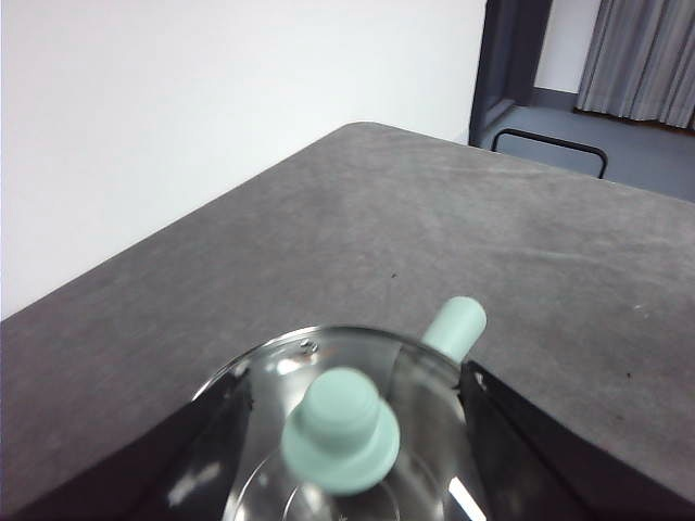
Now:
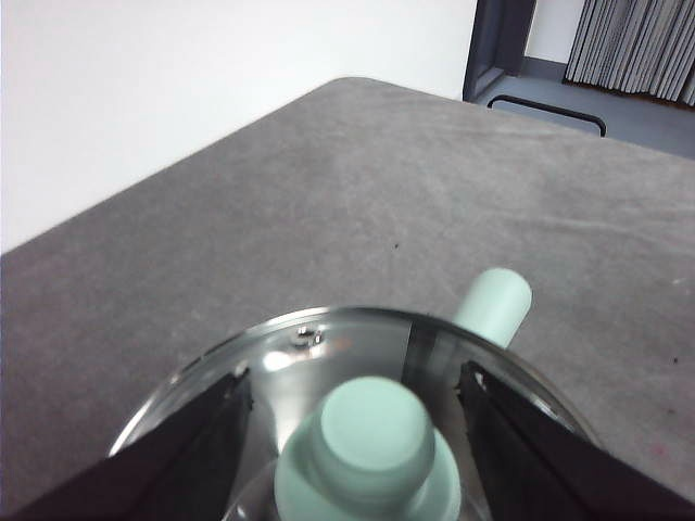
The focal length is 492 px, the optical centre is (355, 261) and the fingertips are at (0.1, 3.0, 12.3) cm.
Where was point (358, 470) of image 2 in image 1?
[330, 422]
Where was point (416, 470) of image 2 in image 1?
[366, 421]
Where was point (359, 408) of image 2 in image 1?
[333, 386]
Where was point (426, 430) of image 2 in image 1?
[374, 399]
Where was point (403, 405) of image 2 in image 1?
[361, 384]
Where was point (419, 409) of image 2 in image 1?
[371, 387]
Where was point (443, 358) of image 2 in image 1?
[415, 368]
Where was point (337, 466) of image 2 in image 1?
[317, 419]
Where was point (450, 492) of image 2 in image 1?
[392, 440]
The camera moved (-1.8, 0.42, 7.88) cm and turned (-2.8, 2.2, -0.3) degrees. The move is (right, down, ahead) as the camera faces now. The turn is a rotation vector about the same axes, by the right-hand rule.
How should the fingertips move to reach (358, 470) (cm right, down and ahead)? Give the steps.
In image 1: (330, 422)
Lens distortion: small
With the camera's turn undone = (330, 422) rotated by (2.8, -2.2, 0.3) degrees = (311, 396)
Disparity in y = 396 - 470 = -74 px
Pixels from centre = 396 - 261 = 135 px
Depth = (focal length × move down - pixels from centre × move ahead) / disparity = (492 × 0.42 - 135 × 7.88) / (-74) = (206.64 - 1063.8) / (-74) = -857.16 / (-74) = 11.6 cm
Right of the camera = (x - centre x) × depth / focal length = (358 - 355) × 11.6 / 492 = 0.1 cm
Down from the camera = (y - centre y) × depth / focal length = (470 - 261) × 11.6 / 492 = 4.9 cm
From the fingertips = (right, down, depth) - fingertips = (0.1, 4.9, 11.6) - (0.1, 3.0, 12.3) = (0.0, 1.9, -0.7) cm
Would closing now pinch that exact spot? maybe
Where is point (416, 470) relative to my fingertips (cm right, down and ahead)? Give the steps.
In image 1: (366, 421)
Lens distortion: small
With the camera's turn undone = (366, 421) rotated by (2.8, -2.2, 0.3) degrees = (346, 395)
Disparity in y = 395 - 470 = -75 px
Pixels from centre = 395 - 261 = 134 px
Depth = (focal length × move down - pixels from centre × move ahead) / disparity = (492 × 0.42 - 134 × 7.88) / (-75) = (206.64 - 1055.92) / (-75) = -849.28 / (-75) = 11.3 cm
Right of the camera = (x - centre x) × depth / focal length = (416 - 355) × 11.3 / 492 = 1.4 cm
Down from the camera = (y - centre y) × depth / focal length = (470 - 261) × 11.3 / 492 = 4.8 cm
From the fingertips = (right, down, depth) - fingertips = (1.4, 4.8, 11.3) - (0.1, 3.0, 12.3) = (1.3, 1.8, -1.0) cm
Would closing now pinch that exact spot? maybe
